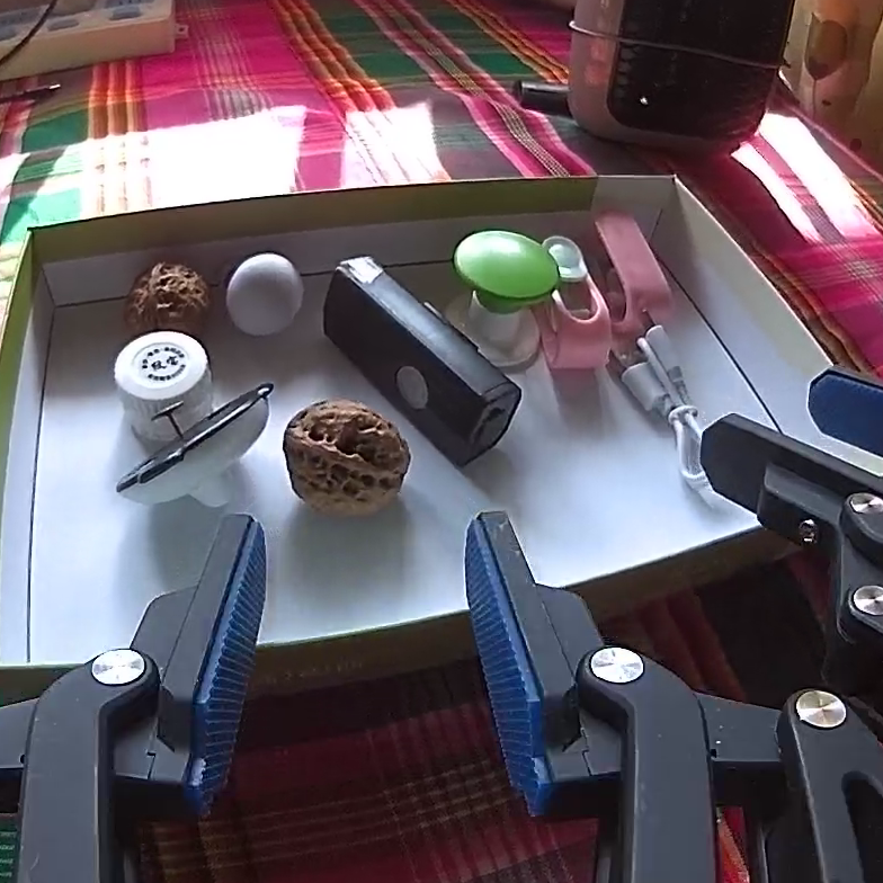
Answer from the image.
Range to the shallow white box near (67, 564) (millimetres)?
Looks like 164 mm.
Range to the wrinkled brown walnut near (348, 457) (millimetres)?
Looks like 165 mm.
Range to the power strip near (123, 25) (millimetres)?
Looks like 374 mm.
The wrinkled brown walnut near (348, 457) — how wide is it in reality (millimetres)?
Roughly 30 mm.
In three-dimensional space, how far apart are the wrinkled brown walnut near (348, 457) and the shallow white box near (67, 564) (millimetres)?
About 80 mm apart.
